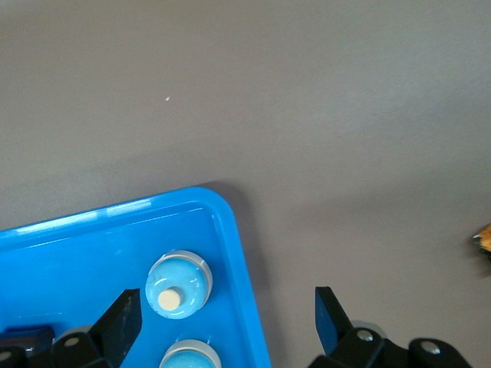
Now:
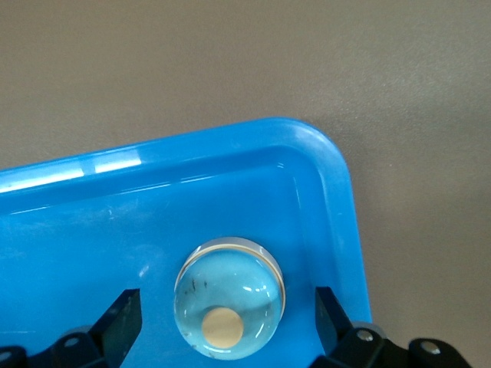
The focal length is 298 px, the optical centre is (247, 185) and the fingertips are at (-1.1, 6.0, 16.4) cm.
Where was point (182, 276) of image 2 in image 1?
[150, 273]
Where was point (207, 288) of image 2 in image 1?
[161, 279]
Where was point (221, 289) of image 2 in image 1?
[169, 280]
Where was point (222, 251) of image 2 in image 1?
[171, 259]
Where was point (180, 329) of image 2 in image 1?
[149, 303]
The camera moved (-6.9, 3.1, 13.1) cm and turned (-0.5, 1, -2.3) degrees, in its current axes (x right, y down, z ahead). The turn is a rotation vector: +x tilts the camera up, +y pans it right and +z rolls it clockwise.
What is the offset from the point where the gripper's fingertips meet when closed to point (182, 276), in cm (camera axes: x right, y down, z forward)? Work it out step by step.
Match in image 1: (150, 273)
Lens distortion: small
Corrected for the turn = (150, 273) rotated by (0.5, -1, 2.3) degrees = (141, 267)
Shift in x = 141 - 182 = -41 px
Pixels from centre = 141 - 247 = -106 px
Depth = (focal length · move right - pixels from centre · move ahead) / shift = (298 · (-6.9) - (-106) · 13.1) / (-41) = (-2056.2 - (-1388.6)) / (-41) = -667.6 / (-41) = 16.3 cm
Right of the camera = (x - centre x) · depth / focal length = (182 - 247) · 16.3 / 298 = -3.6 cm
Down from the camera = (y - centre y) · depth / focal length = (276 - 185) · 16.3 / 298 = 5.0 cm
Offset = (right, down, depth) - fingertips = (-3.6, 5.0, 16.3) - (-1.1, 6.0, 16.4) = (-2.5, -1.0, -0.1) cm
Between the fingers? maybe
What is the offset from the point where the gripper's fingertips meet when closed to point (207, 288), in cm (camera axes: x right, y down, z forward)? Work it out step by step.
Match in image 1: (161, 279)
Lens distortion: small
Corrected for the turn = (161, 279) rotated by (0.5, -1, 2.3) degrees = (152, 273)
Shift in x = 152 - 207 = -55 px
Pixels from centre = 152 - 247 = -95 px
Depth = (focal length · move right - pixels from centre · move ahead) / shift = (298 · (-6.9) - (-95) · 13.1) / (-55) = (-2056.2 - (-1244.5)) / (-55) = -811.7 / (-55) = 14.8 cm
Right of the camera = (x - centre x) · depth / focal length = (207 - 247) · 14.8 / 298 = -2.0 cm
Down from the camera = (y - centre y) · depth / focal length = (288 - 185) · 14.8 / 298 = 5.1 cm
Offset = (right, down, depth) - fingertips = (-2.0, 5.1, 14.8) - (-1.1, 6.0, 16.4) = (-0.9, -0.9, -1.6) cm
Between the fingers? yes
